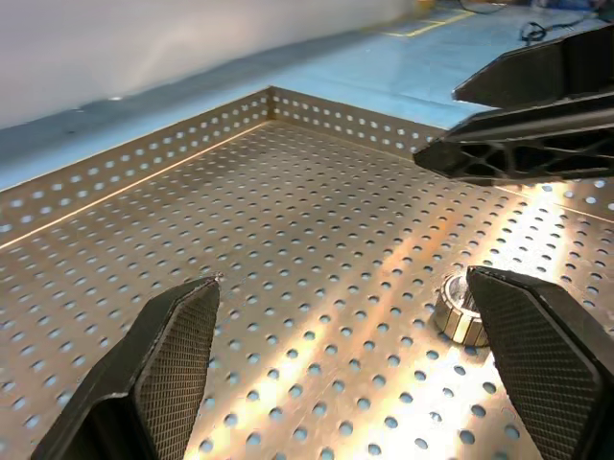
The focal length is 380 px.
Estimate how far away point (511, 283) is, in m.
0.084
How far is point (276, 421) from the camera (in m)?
0.180
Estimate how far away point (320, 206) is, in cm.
31.7
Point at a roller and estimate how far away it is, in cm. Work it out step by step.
Pixel: (459, 310)
Edges: (445, 277), (465, 346)
Apparent size = √((465 − 445)² + (346 − 277)²) = 72 px
Actual size ≈ 3.9 cm
Depth = focal length × actual size ÷ apparent size = 380 × 3.9 ÷ 72 = 20.6 cm
